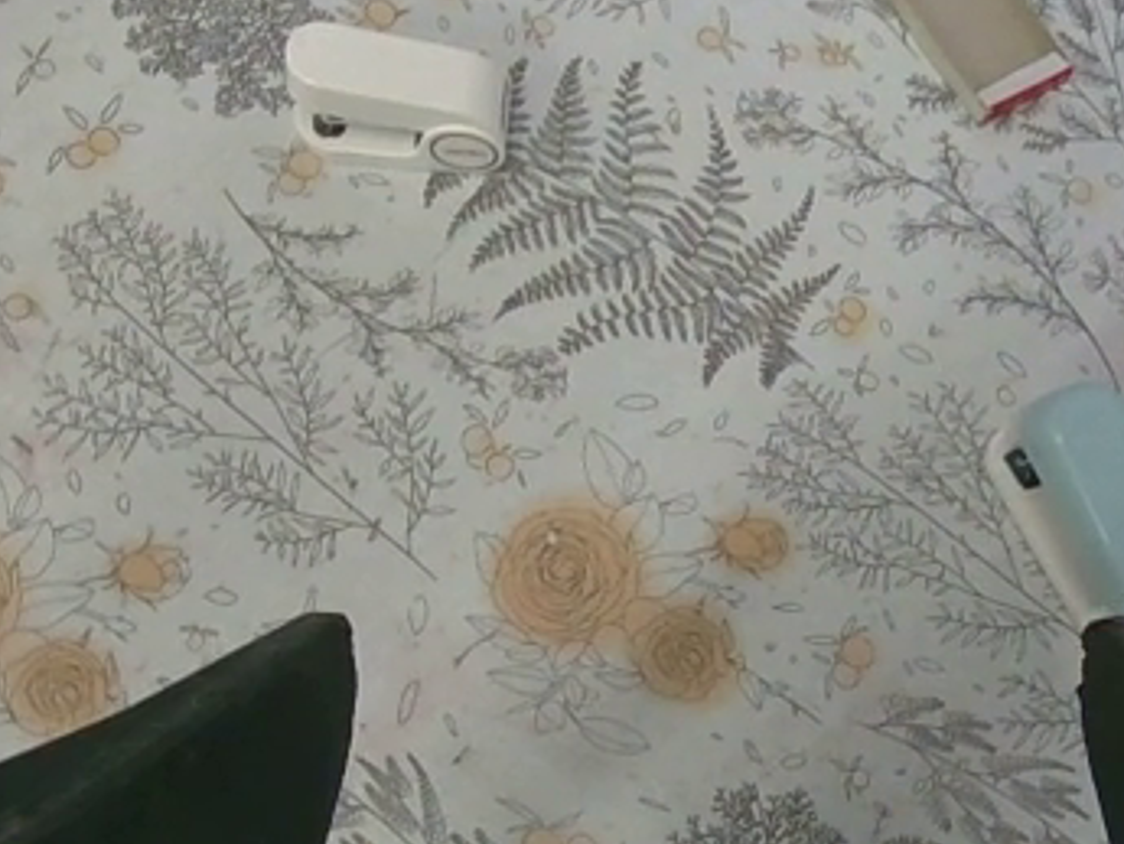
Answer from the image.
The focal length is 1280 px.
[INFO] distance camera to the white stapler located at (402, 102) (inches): 15
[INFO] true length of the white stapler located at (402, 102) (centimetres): 6
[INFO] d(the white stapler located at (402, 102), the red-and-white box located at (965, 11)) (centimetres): 20
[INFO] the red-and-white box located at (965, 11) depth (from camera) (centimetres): 44
